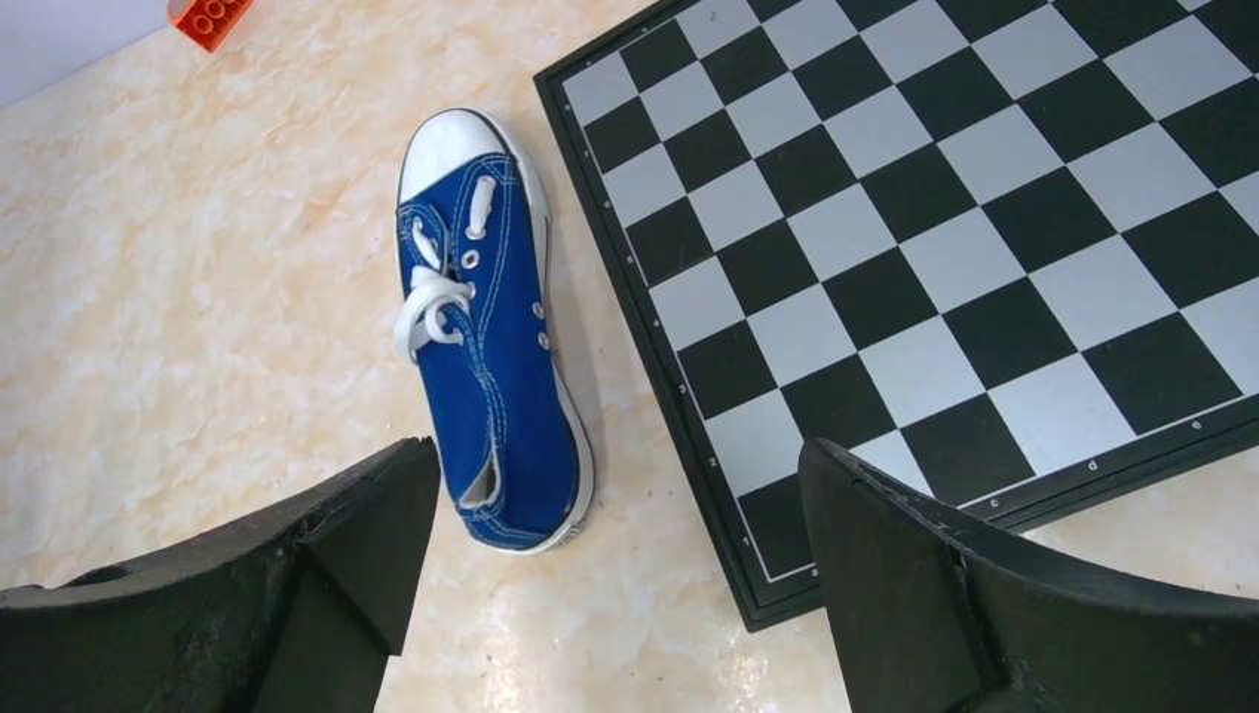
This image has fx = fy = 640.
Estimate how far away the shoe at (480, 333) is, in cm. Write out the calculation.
Real size ≈ 7.4 cm
Endpoints: (399, 347), (545, 322)
Apparent size = √((545 - 399)² + (347 - 322)²) = 148 px
Depth = focal length × real size / apparent size = 640 × 7.4 / 148 = 32.0 cm
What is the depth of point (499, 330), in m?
0.293
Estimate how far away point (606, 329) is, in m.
0.337
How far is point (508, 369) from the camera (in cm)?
28.5
